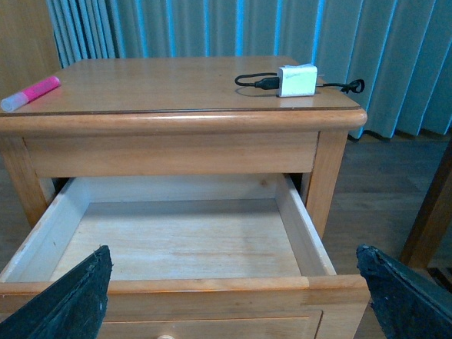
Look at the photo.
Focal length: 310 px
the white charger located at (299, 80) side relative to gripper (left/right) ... Right.
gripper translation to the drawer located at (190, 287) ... 2.2 centimeters to the left, then 13.3 centimeters down, then 10.3 centimeters forward.
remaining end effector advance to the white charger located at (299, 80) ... 34.2 centimeters.
